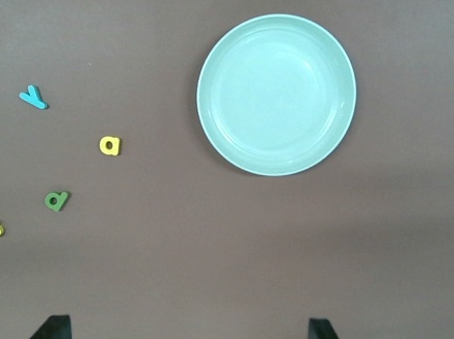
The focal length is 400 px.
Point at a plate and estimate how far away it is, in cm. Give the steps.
Position in the image: (275, 93)
Edges: (276, 15), (276, 175)
Span in pixels = 175 - 15 = 160 px
Actual span ~ 19.9 cm
Distance from the camera = focal length * actual span / span in pixels = 400 * 19.9 / 160 = 49.7 cm
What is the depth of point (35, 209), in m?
0.564
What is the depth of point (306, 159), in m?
0.527
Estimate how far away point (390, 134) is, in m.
0.535
